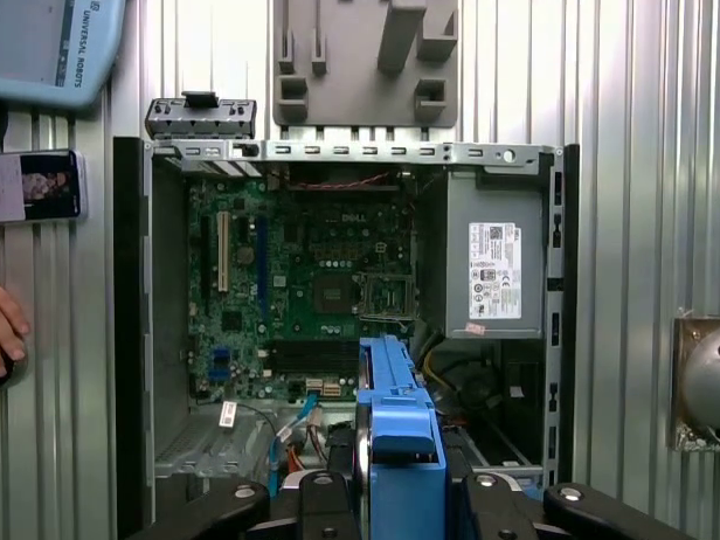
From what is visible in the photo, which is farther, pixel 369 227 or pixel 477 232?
pixel 369 227

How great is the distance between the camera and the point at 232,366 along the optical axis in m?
0.506

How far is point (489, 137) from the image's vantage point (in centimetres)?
53.0

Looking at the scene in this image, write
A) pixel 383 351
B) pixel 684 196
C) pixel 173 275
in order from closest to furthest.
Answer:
pixel 383 351, pixel 173 275, pixel 684 196

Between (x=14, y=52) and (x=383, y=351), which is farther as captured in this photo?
(x=14, y=52)

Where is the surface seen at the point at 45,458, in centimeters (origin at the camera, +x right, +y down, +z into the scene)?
(-35.9, 21.5, 51.9)

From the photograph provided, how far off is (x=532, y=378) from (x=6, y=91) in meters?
0.588

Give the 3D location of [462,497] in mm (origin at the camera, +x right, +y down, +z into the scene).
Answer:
(25, 56, 113)

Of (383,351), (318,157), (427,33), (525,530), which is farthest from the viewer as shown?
(427,33)

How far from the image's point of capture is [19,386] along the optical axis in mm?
516

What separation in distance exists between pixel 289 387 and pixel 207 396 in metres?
0.091

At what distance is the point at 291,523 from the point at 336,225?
1.376ft

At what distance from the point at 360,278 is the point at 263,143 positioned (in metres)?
0.202

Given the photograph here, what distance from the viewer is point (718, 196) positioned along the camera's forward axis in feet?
1.778

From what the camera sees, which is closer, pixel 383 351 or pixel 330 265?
pixel 383 351

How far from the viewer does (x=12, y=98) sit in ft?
1.577

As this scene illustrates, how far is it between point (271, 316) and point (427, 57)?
335mm

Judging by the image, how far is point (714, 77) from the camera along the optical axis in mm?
539

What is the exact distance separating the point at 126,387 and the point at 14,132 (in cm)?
35.6

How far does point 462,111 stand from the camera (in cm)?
52.9

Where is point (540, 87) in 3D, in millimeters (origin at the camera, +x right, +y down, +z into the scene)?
(208, -211, 532)

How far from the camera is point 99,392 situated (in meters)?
0.521

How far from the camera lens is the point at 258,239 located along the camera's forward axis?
503 mm
